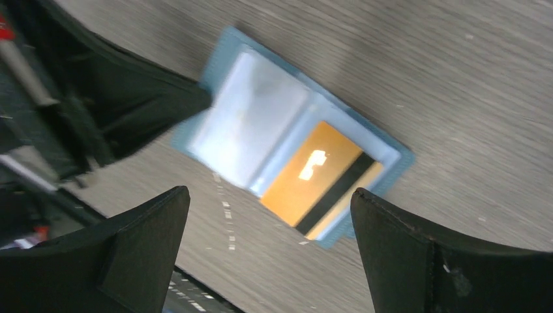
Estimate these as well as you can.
[request] What distance separates point (376, 74) from the camera? Measure in inches. Roughly is fine.
[reply] 7
[request] need distance point (182, 81) to point (255, 101)
Measure in inches. Roughly is fine.
[reply] 2
[request] Could you estimate how far point (282, 92) is from the camera? Measure in inches. Roughly is fine.
[reply] 8
[request] What's the depth to point (255, 101)? Measure in inches. Roughly is fine.
[reply] 8
[request] Which one is less deep in the scene, point (143, 47) or point (535, 242)?
[reply] point (535, 242)
[request] If you stretched a string from point (282, 92) straight to point (535, 242), how long would it be? Measure in inches. Roughly is fine.
[reply] 8
